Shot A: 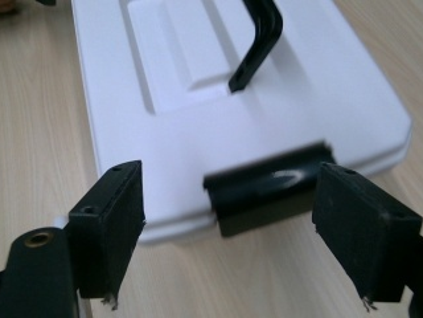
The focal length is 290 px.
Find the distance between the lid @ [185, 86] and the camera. 17.6 cm, roughly.
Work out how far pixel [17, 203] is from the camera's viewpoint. Roughly 29.7 cm from the viewpoint.
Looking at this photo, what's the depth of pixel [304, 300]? 25.8 cm.
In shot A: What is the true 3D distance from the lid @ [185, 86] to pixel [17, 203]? Straight line: 24.3 cm.
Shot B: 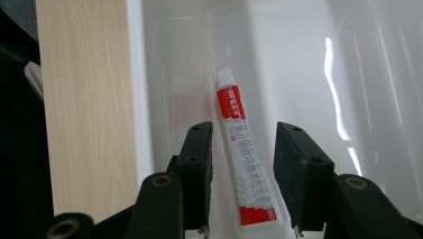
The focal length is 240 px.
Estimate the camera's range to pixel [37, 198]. Approximately 30.5 cm.
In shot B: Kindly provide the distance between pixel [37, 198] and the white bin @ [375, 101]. Roughly 38.7 cm.
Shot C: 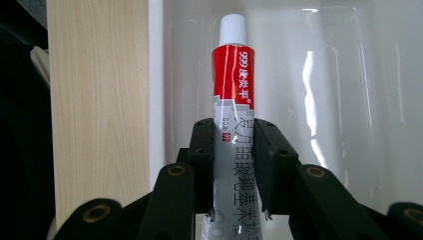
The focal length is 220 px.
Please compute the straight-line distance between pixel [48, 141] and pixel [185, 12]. About 25.5 cm, straight-line.
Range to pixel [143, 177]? 22.9 cm, roughly.
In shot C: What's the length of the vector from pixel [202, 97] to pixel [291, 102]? It comes to 9.0 cm.
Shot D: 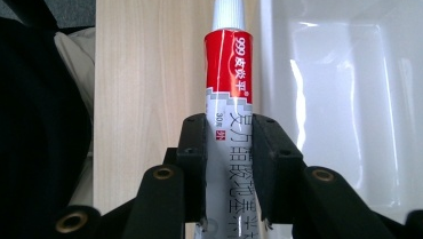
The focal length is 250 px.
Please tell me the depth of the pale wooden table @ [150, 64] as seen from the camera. 29.3 cm, roughly.
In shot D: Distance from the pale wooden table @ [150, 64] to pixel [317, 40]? They're about 20.2 cm apart.
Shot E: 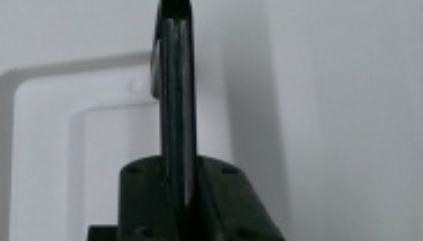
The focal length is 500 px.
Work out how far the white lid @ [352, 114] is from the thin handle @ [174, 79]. It's about 5.6 cm.
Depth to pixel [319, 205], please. 12.6 cm, roughly.
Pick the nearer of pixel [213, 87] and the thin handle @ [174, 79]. Going with the thin handle @ [174, 79].
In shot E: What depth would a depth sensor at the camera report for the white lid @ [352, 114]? Maybe 13.3 cm.
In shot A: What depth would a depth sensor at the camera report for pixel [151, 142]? About 15.7 cm.
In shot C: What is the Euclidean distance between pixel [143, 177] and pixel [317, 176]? roughly 19.8 cm
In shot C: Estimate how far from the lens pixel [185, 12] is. I'd say 24.2 cm.
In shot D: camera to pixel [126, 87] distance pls Somewhere near 28.8 cm.
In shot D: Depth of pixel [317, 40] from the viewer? It's about 30.0 cm away.
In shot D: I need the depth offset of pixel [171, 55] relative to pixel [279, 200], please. That's about 22.4 cm.
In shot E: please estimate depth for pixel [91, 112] Roughly 15.3 cm.
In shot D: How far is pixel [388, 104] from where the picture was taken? It's about 28.9 cm away.
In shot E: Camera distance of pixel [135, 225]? Somewhere near 7.9 cm.
